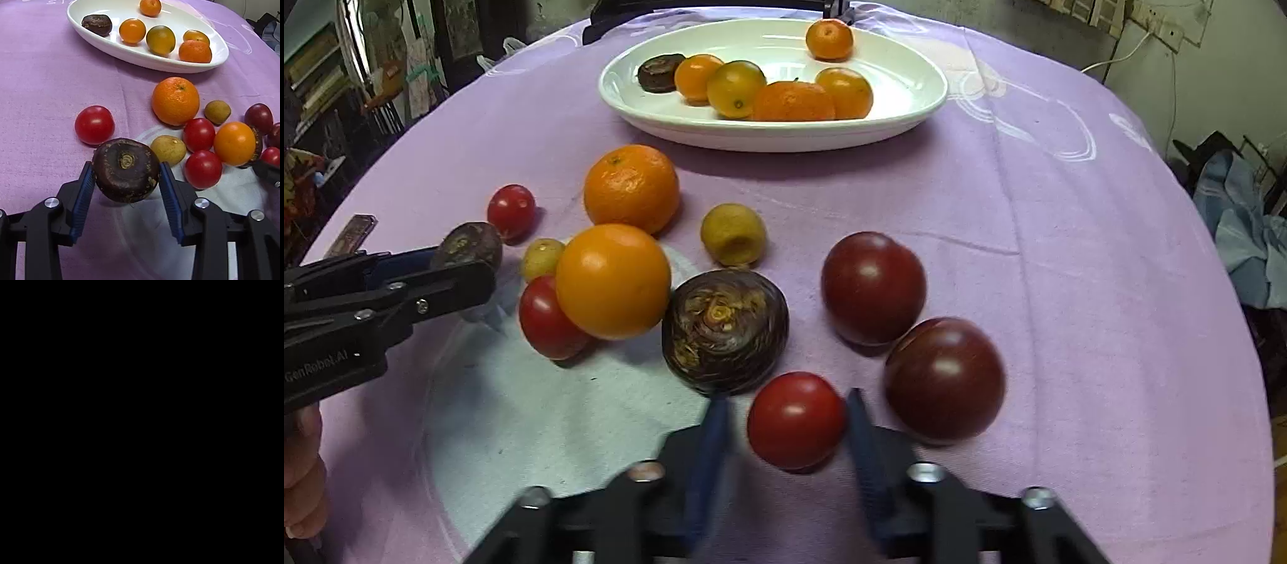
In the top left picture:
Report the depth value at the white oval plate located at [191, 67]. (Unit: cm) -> 19 cm
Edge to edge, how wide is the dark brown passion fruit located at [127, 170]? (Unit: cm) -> 4 cm
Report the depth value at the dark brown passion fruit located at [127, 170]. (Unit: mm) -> 110 mm
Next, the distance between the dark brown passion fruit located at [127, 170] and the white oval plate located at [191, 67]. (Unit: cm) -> 14 cm
